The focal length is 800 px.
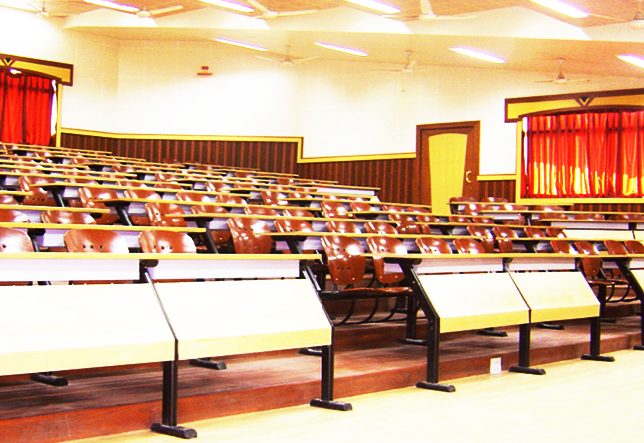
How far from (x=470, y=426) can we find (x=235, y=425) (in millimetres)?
803

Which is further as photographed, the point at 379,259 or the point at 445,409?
the point at 379,259

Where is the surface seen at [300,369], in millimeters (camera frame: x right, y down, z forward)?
(-91, 618, 3330)

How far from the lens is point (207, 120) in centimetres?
1263

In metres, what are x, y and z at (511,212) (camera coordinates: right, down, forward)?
(1.93, -0.09, 8.35)

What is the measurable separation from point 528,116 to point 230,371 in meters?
8.57

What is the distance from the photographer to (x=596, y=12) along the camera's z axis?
8.00 m

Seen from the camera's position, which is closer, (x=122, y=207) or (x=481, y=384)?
(x=481, y=384)

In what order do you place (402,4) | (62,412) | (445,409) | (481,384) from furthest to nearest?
(402,4)
(481,384)
(445,409)
(62,412)

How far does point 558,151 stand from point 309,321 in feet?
27.9

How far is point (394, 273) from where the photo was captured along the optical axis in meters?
4.04

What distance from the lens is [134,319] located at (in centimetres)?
242

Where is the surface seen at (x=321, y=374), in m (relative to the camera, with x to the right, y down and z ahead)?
(0.00, 0.60, 3.14)

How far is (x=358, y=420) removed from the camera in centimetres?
277

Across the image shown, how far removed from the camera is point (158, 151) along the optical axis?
41.2 ft

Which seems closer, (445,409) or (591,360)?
(445,409)

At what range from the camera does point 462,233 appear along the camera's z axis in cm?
655

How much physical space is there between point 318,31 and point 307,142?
302 centimetres

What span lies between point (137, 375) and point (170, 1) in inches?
329

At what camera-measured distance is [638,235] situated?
8.18m

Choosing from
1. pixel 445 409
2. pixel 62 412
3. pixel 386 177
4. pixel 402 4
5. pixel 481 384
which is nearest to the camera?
pixel 62 412

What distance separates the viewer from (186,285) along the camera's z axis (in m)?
2.63

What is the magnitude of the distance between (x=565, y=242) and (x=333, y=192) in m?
3.63
